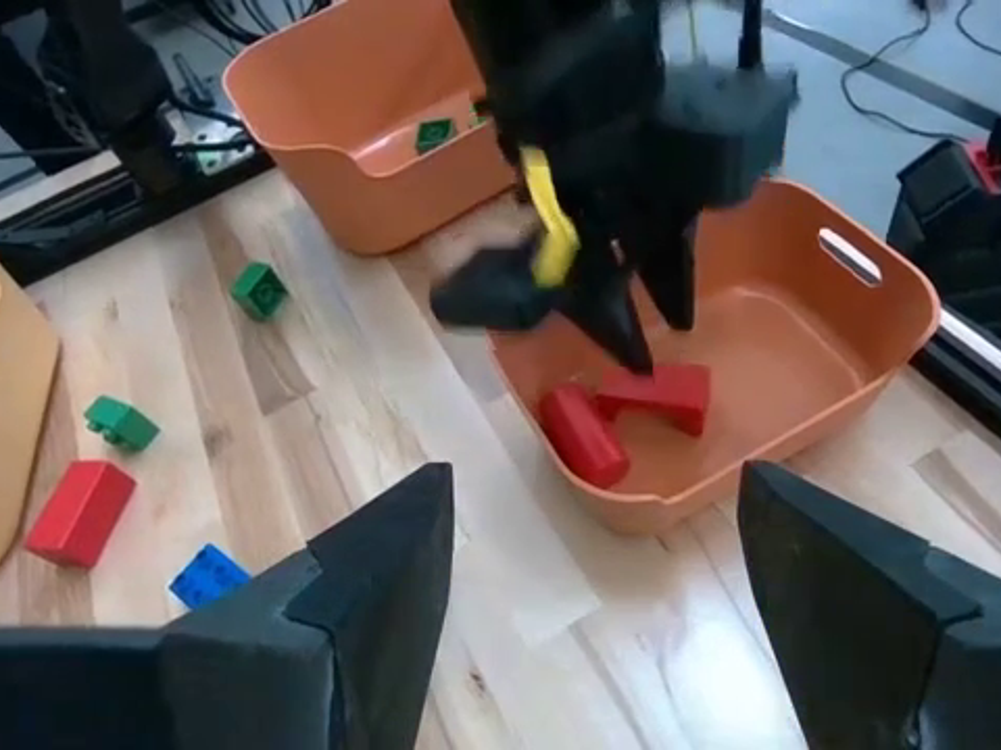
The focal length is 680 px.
I'd like the distance from the camera to the red cylinder. (Unit: millimeters) 375
How big is the red block at (82,513) along its longest side, in millimeters? 64
i need the depth for the red block at (82,513)
(Unit: millimeters) 414
